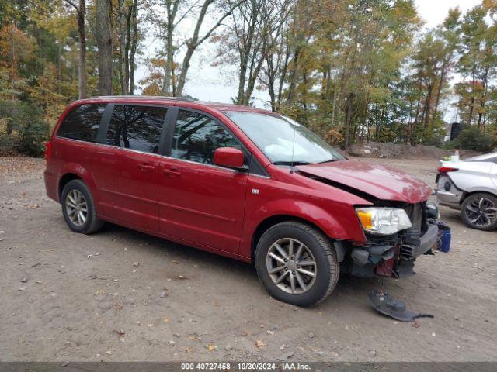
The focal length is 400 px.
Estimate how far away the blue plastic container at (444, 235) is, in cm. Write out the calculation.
Opposite edges: (444, 222), (444, 252)
Physical size ≈ 36.5 cm
Size in pixels = 252 − 222 = 30 px
Depth = focal length × physical size / size in pixels = 400 × 36.5 / 30 = 486.7 cm
